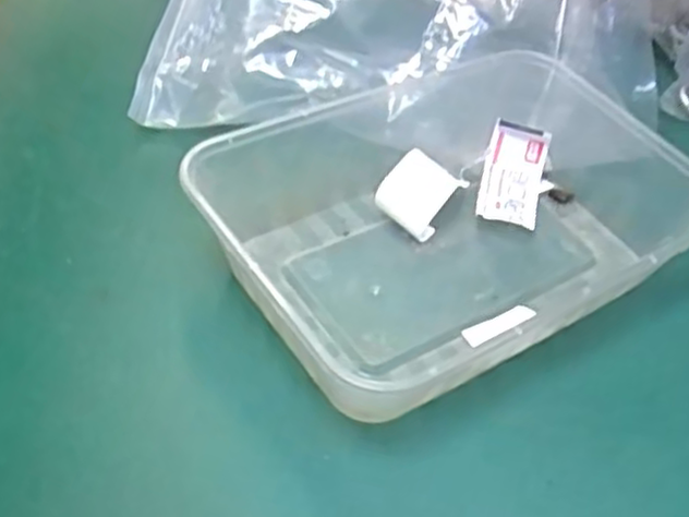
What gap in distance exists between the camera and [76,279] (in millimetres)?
355

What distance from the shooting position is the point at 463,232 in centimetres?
38.3

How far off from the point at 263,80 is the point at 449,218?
12.7cm

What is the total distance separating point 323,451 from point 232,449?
0.034 metres

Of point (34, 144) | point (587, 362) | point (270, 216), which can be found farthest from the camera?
point (34, 144)

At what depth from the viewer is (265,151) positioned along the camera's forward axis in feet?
1.203

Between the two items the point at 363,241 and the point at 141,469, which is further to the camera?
the point at 363,241

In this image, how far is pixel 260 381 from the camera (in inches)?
12.67

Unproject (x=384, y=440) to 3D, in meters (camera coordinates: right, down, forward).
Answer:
(0.015, 0.070, 0.304)

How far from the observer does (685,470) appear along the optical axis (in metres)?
0.306

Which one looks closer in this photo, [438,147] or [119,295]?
[119,295]

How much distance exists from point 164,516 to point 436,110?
259 mm

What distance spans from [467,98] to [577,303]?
5.33 inches

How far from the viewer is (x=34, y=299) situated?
34.5 centimetres

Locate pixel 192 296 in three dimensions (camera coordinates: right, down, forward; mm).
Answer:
(-67, 17, 350)

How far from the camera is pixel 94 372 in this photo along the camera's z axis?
1.054 ft

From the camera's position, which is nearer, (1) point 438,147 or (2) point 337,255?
(2) point 337,255

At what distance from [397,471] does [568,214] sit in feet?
0.592

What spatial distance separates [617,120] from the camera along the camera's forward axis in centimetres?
40.2

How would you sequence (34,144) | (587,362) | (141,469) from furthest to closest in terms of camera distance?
1. (34,144)
2. (587,362)
3. (141,469)

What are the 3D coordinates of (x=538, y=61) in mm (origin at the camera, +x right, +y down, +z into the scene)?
(102, -103, 415)

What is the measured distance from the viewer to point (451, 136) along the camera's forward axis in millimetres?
441

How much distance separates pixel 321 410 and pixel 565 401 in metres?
0.100
